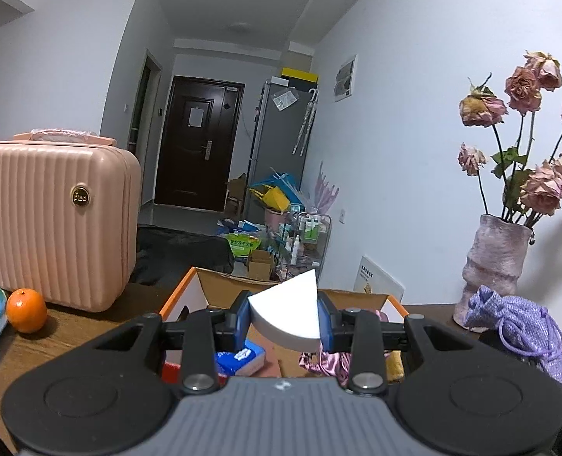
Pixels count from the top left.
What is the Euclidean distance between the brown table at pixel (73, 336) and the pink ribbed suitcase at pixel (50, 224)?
15.0 cm
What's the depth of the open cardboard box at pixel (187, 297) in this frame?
37.1 cm
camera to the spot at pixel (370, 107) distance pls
160.3 cm
